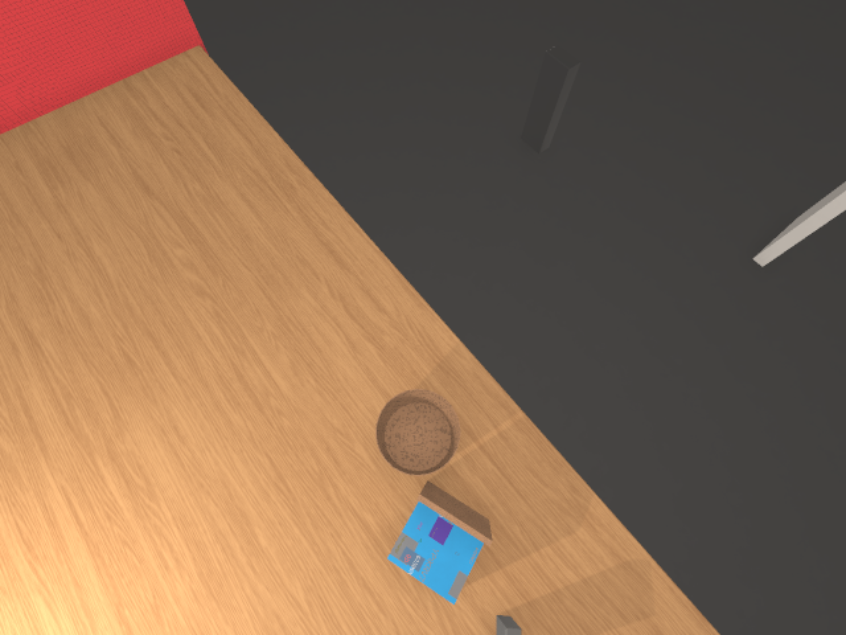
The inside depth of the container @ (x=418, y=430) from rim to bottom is 6 cm.
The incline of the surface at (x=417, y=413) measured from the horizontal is 0°.
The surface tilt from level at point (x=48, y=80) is 90°.
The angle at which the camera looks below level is 67°.
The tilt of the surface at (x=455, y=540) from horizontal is 0°.
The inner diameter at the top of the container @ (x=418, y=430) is 13 cm.
